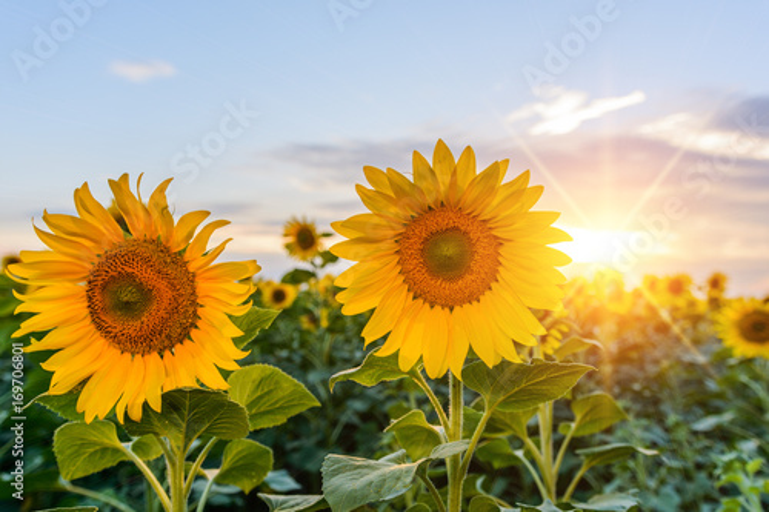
Query: how far away is the green leaf at pixel x=522, y=382 from the sunflower at pixel x=131, y=303
Use millimeters.
Result: Estimated: 345 millimetres.
Query: From this vantage point, how far off is the sunflower center disc at pixel x=142, y=297, in millimeters?
Result: It's about 904 millimetres away.
Query: How much distance separates the camera from the surface at x=191, y=375, in millimeters?
Result: About 903 millimetres from the camera.
Query: How far apart, point to point, are the surface at x=146, y=303 and the sunflower center disc at pixel x=142, y=297, in millimeters?
Result: I'd say 7 millimetres.
Query: The surface at x=99, y=226 to the surface at x=515, y=272, how far, in millimeters?
Result: It comes to 365 millimetres.
Query: I'd like the distance from the camera to the green leaf at pixel x=522, y=382. Use millimeters.
Result: I'd estimate 893 millimetres.
Query: What's the distance to the sunflower at pixel x=131, y=303 from the camera position, in millimeters?
Result: Depth: 907 millimetres.
